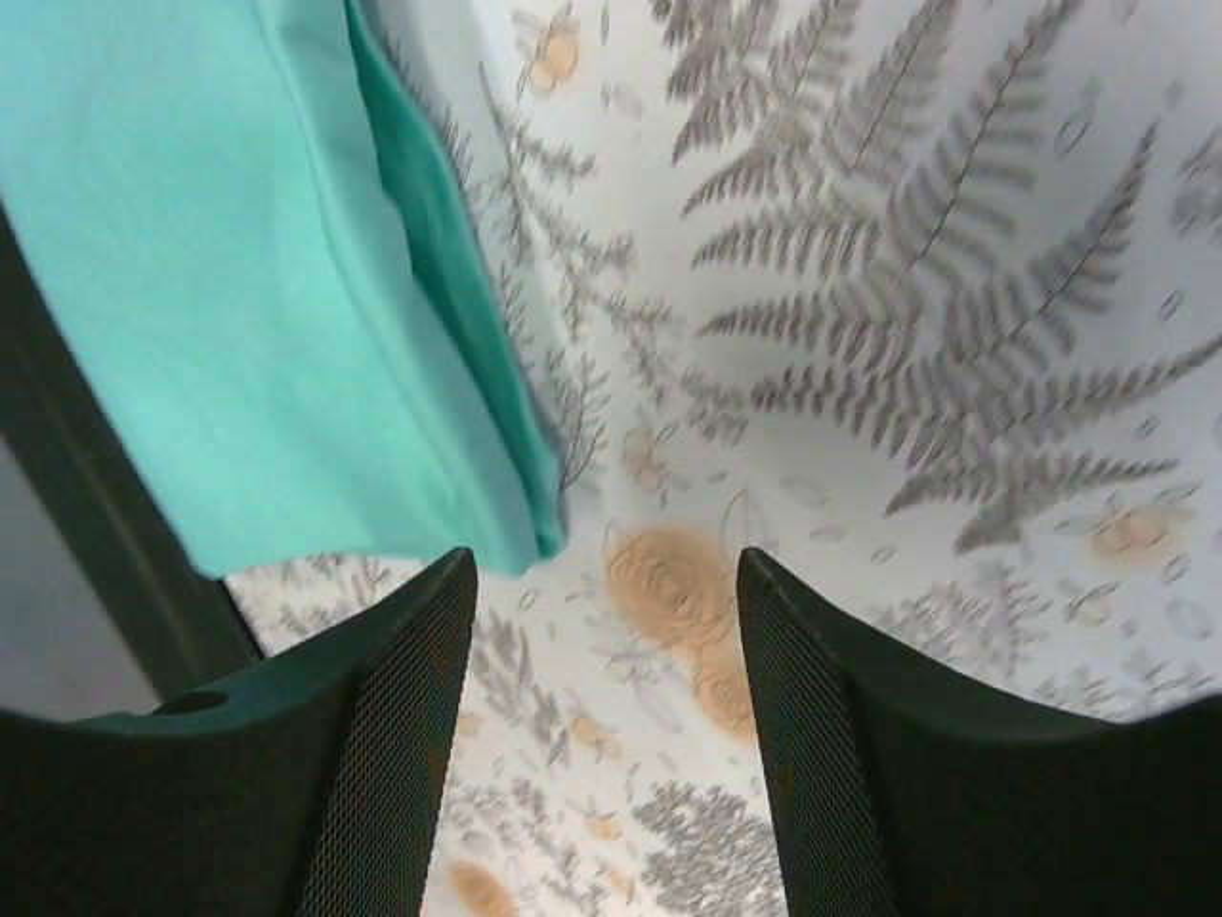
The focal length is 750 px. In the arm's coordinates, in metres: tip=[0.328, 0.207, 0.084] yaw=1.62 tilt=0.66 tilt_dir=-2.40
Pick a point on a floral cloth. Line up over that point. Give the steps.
Floral cloth: pixel (860, 272)
Where the gripper would land: (722, 449)
Offset right in the picture: about 0.031 m
Offset up in the picture: about 0.050 m
Picture right, in the arm's axes = (cos(yaw), sin(yaw)) = (cos(1.62), sin(1.62)) = (-0.049, 0.999)
Picture up, in the arm's axes = (-sin(yaw), cos(yaw)) = (-0.999, -0.049)
Move = offset right * picture right + offset up * picture up = 0.031 * (-0.049, 0.999) + 0.050 * (-0.999, -0.049) = (-0.051, 0.029) m
New position = tip + move = (0.328, 0.207) + (-0.051, 0.029) = (0.277, 0.236) m
Length of the move = sqrt((-0.051)^2 + 0.029^2) = 0.059 m
Lined up before moving (within 0.02 m)? 0.059 >= 0.02, so no
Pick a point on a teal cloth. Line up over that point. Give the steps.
Teal cloth: pixel (231, 191)
Where the gripper would land: (722, 449)
Offset right in the picture: about -0.135 m
Offset up in the picture: about 0.067 m
Picture right, in the arm's axes = (cos(yaw), sin(yaw)) = (cos(1.62), sin(1.62)) = (-0.049, 0.999)
Picture up, in the arm's axes = (-sin(yaw), cos(yaw)) = (-0.999, -0.049)
Move = offset right * picture right + offset up * picture up = -0.135 * (-0.049, 0.999) + 0.067 * (-0.999, -0.049) = (-0.060, -0.138) m
New position = tip + move = (0.328, 0.207) + (-0.060, -0.138) = (0.268, 0.069) m
Length of the move = sqrt((-0.060)^2 + (-0.138)^2) = 0.150 m
Lined up before moving (within 0.02 m)? 0.150 >= 0.02, so no
